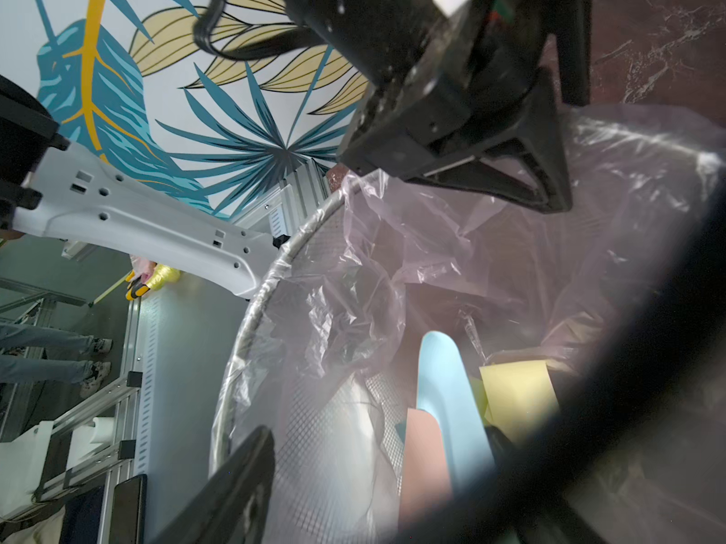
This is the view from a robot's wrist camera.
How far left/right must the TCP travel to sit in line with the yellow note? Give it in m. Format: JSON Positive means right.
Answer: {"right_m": 0.119}
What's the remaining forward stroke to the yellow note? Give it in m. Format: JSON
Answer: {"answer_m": 0.118}
